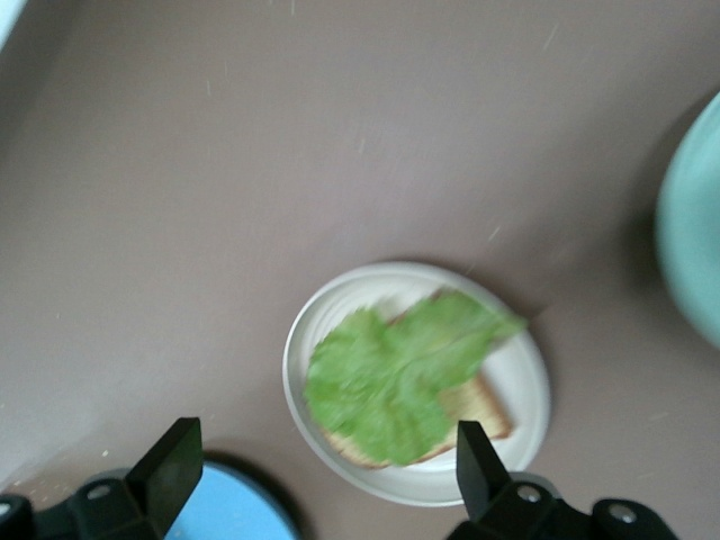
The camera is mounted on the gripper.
Is the gripper lined up with the lettuce located at (x=387, y=378) to within 20 mm? Yes or no? no
Determine the axial distance between the fingertips and the bread located at (x=480, y=408). No need to be exact. 138 mm
Say the depth of the lettuce located at (x=387, y=378). No need to be exact. 326 mm
how far sideways is the bread located at (x=480, y=408) from the tool tip
No need to be exact. 96 mm right
